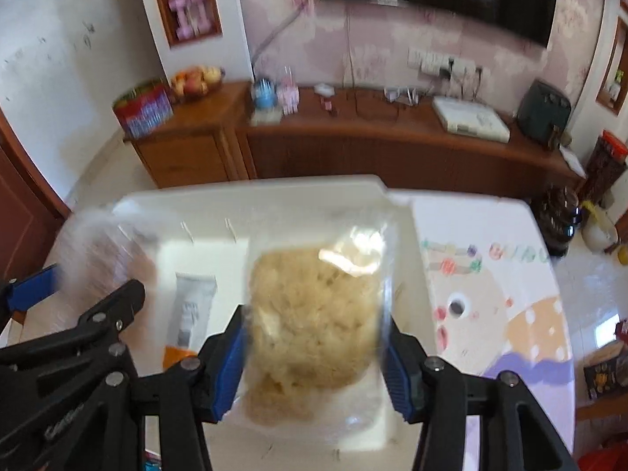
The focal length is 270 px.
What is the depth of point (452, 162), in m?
0.975
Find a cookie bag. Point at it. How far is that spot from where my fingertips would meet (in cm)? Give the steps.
Where the fingertips would meet: pixel (313, 315), depth ≈ 12.9 cm
Cookie bag: pixel (321, 270), depth ≈ 9.9 cm
Ahead = object depth - fingertip depth = 9.9 - 12.9 = -3.0 cm
Right of the fingertips ≈ 0.3 cm
Down from the fingertips ≈ -2.5 cm
Distance = sqrt(ahead^2 + right^2 + down^2) = sqrt((-3.0)^2 + 0.3^2 + (-2.5)^2) = 3.9 cm
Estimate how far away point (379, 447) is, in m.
0.180
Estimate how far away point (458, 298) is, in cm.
25.7
